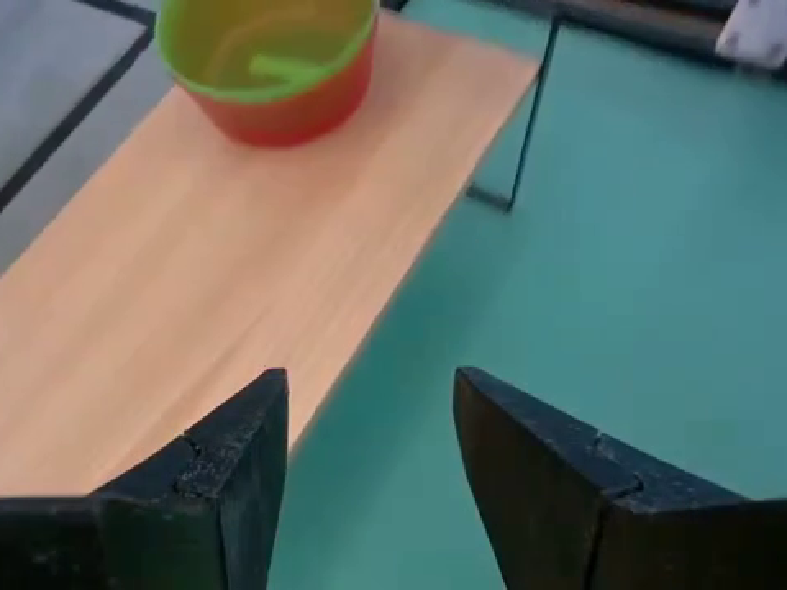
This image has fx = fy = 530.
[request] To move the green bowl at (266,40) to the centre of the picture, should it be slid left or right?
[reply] Right.
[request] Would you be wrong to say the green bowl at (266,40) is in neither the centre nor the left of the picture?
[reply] Yes.
